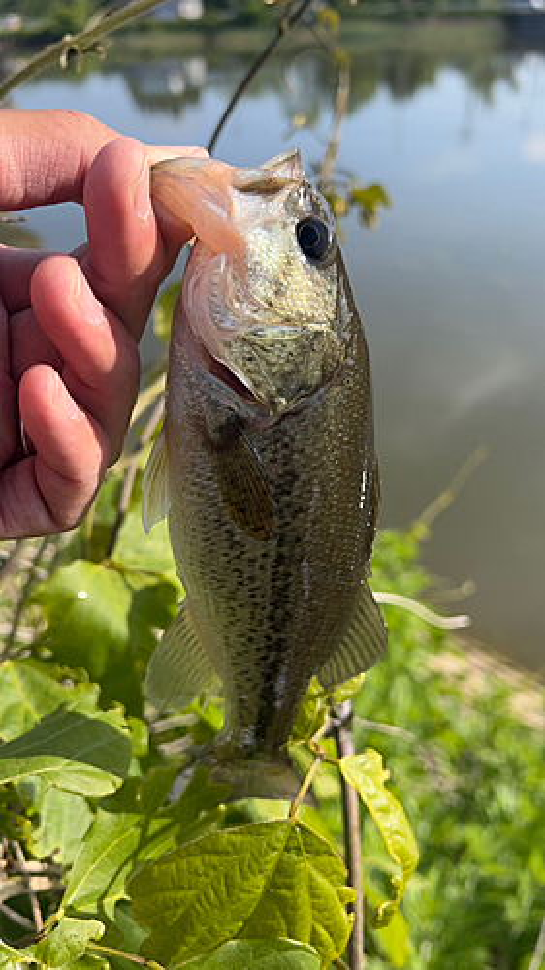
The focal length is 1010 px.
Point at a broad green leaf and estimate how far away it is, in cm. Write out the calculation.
Pixel: (384, 819)
Edge pixels: (365, 751), (394, 912)
Size in the image = sqrt((394 - 365)**2 + (912 - 751)**2) = 164 px
Physical size ~ 5.5 cm
Depth = focal length * physical size / size in the image = 1010 * 5.5 / 164 = 33.9 cm
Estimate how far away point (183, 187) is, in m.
0.32
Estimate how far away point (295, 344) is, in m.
0.35
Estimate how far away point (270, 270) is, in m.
0.34
